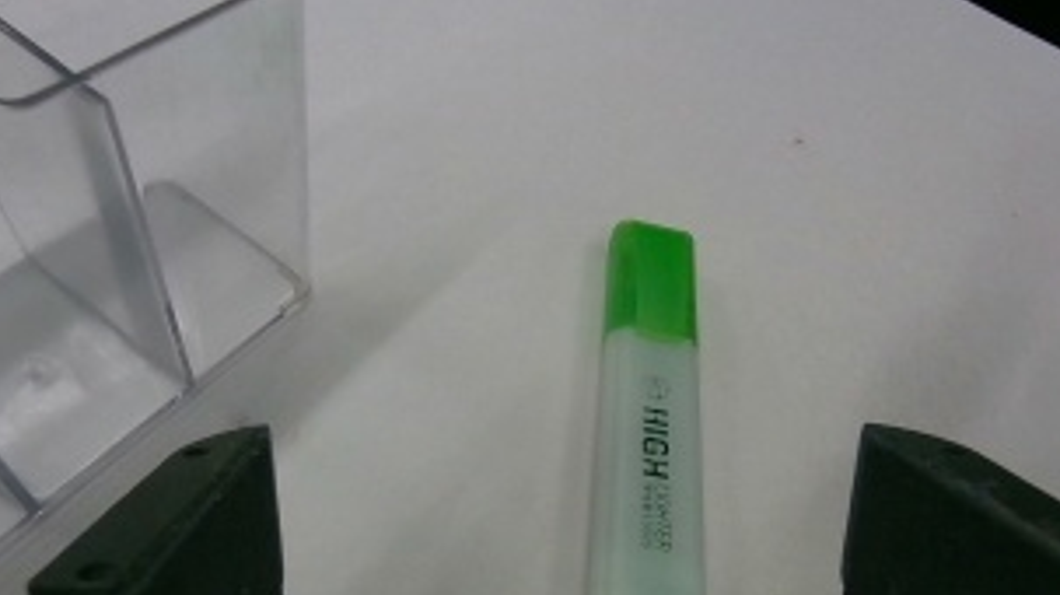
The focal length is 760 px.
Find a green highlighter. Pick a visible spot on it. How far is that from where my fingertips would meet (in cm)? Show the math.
Where the fingertips would meet: at (568, 464), depth ~ 11.4 cm
Green highlighter: at (645, 593), depth ~ 15.7 cm
Forward = object depth - fingertip depth = 15.7 - 11.4 = 4.3 cm
Right of the fingertips ~ 2.0 cm
Down from the fingertips ~ 3.0 cm
Distance = sqrt(forward**2 + right**2 + down**2) = sqrt(4.3**2 + 2.0**2 + 3.0**2) = 5.6 cm
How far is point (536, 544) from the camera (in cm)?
17.5
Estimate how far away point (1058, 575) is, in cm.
6.8
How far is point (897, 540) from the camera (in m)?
0.088
